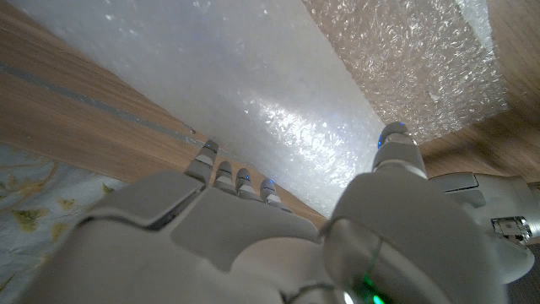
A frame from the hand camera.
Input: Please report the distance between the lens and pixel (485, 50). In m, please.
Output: Roughly 0.182 m.
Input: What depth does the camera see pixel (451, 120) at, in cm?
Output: Depth: 24.1 cm.
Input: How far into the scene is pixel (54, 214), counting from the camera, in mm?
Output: Approximately 405 mm.
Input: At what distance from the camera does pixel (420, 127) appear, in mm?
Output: Around 255 mm.
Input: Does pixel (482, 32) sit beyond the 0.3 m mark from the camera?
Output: no
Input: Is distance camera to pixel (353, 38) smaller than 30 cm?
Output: yes
